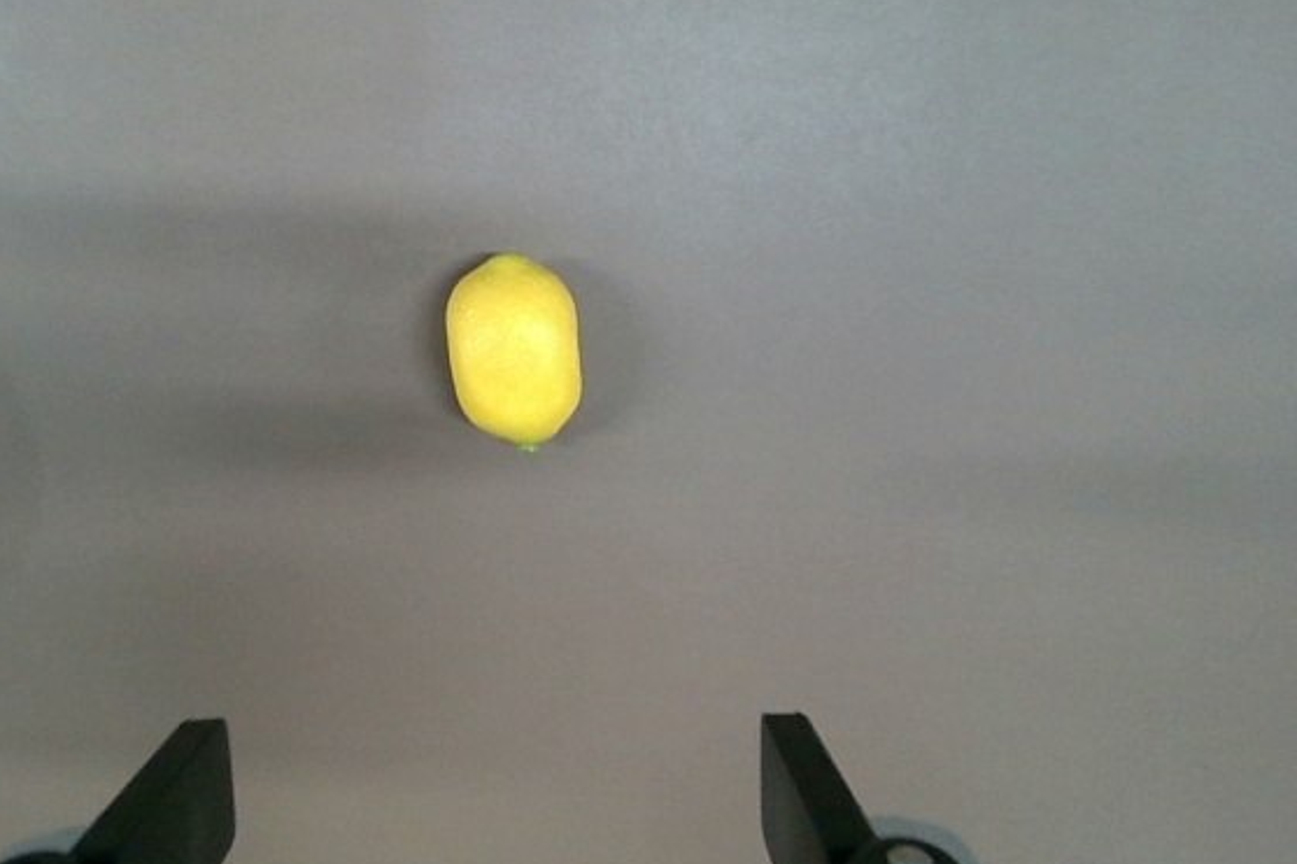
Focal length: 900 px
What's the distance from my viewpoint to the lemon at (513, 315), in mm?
approx. 383mm
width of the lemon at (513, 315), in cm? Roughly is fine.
approx. 6cm
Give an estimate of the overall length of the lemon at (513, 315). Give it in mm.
approx. 88mm
